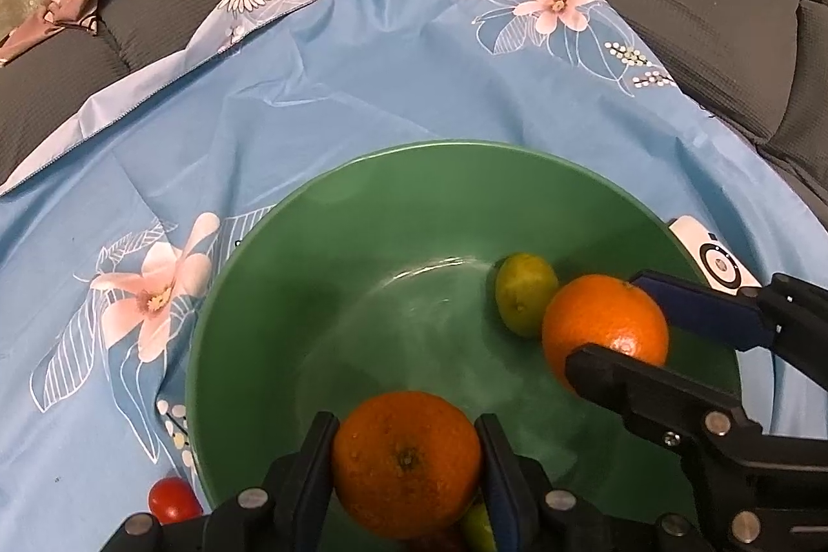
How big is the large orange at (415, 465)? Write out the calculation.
Actual span ≈ 3.8 cm
Edge pixels: (332, 465), (480, 465)
Span in pixels = 480 - 332 = 148 px
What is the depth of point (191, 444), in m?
0.110
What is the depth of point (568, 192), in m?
0.171
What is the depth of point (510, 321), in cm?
19.4
